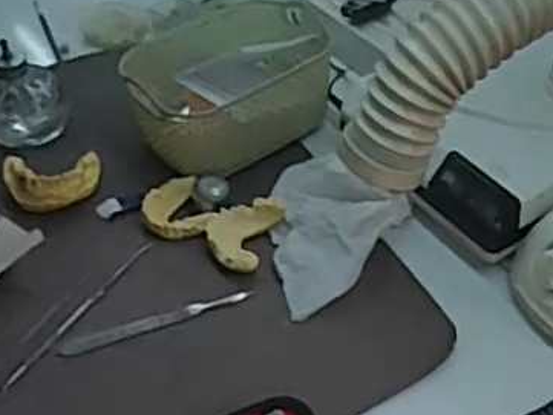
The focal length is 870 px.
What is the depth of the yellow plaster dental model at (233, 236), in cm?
67.9
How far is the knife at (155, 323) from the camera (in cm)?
63.1
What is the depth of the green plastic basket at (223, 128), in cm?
74.2
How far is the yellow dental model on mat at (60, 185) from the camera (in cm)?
71.0
